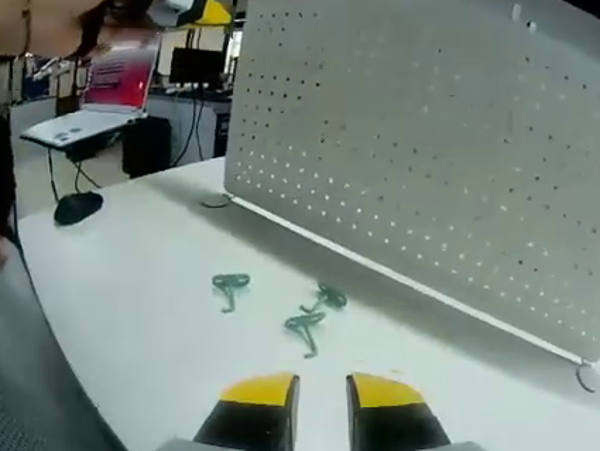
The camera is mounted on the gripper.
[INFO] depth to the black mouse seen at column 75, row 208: 40 cm
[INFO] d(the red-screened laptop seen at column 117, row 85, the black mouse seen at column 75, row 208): 45 cm
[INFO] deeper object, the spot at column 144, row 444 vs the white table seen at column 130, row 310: the white table seen at column 130, row 310
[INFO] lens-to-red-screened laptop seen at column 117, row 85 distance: 64 cm
